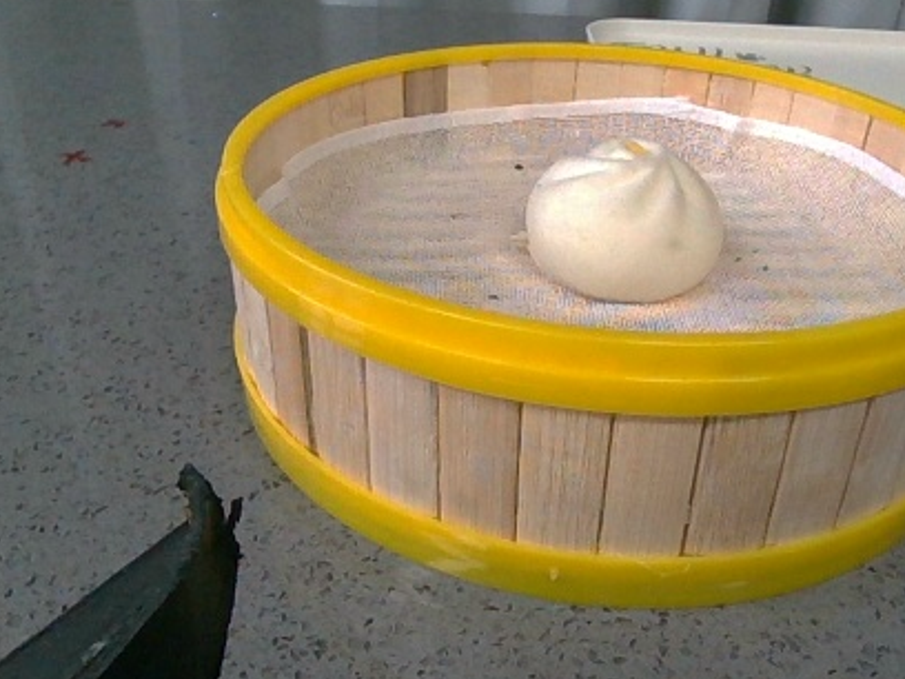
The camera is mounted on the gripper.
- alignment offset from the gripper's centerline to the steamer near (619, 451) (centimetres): right: 1 / down: 3
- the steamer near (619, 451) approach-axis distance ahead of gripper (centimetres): 6
